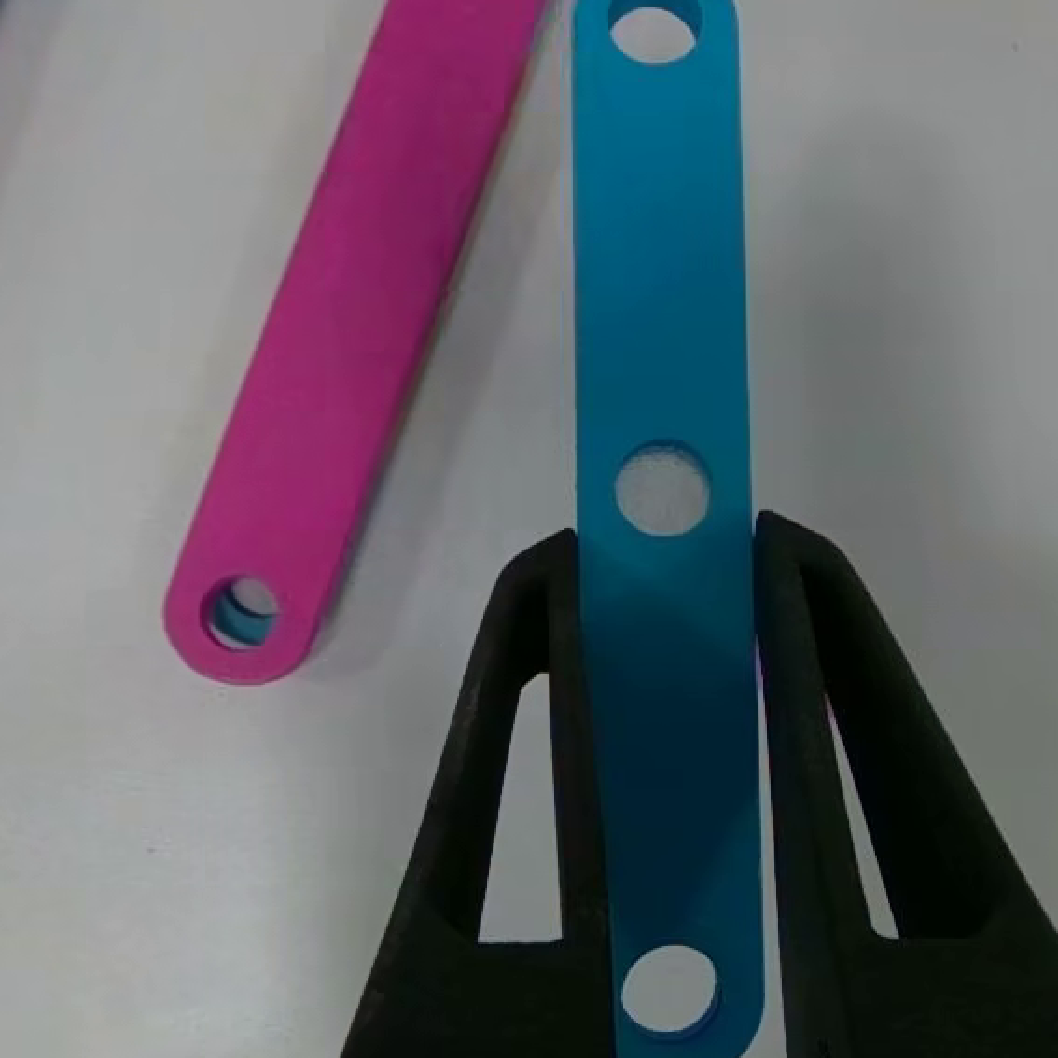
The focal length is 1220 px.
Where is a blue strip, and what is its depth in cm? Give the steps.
Position in the image: (659, 305)
Opposite edges: (577, 518), (754, 514)
Span in pixels = √((754 - 577)² + (518 - 514)²) = 177 px
Physical span ≈ 1.9 cm
Distance = focal length · physical span / span in pixels = 1220 · 1.9 / 177 = 13.1 cm
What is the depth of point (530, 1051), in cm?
8.0
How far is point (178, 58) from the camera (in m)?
0.17
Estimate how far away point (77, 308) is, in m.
0.17
